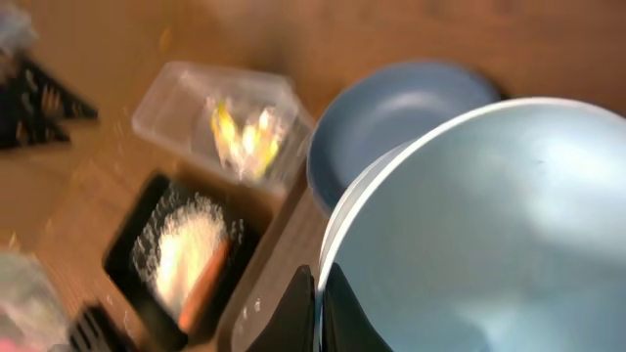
Checking: how far is the spot at x=470, y=84 from my camera right now? I need it in centimeters. -> 32.7 centimeters
Find the depth of the spot at x=605, y=318. I need it in centimeters. -> 11.5 centimeters
Which of the spot at x=387, y=24 and the spot at x=517, y=51 is the camera farther from? -> the spot at x=387, y=24
Could you estimate how far the spot at x=42, y=276 is from the camera? I need it in centimeters. -> 70.0 centimeters
How far does the camera sit from the spot at x=16, y=160? I need it in centimeters. -> 71.0 centimeters
